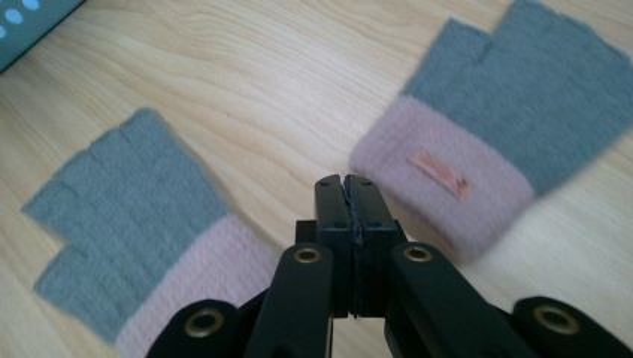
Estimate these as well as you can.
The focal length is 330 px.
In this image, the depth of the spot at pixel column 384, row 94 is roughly 19.7 centimeters.
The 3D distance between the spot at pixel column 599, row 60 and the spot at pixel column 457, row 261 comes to 14.6 centimeters.
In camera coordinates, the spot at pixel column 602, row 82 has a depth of 18.1 centimeters.
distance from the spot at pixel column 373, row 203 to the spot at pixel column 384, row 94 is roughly 12.6 centimeters
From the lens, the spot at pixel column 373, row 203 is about 8.8 centimeters away.
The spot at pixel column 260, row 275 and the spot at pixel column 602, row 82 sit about 21.6 centimeters from each other.
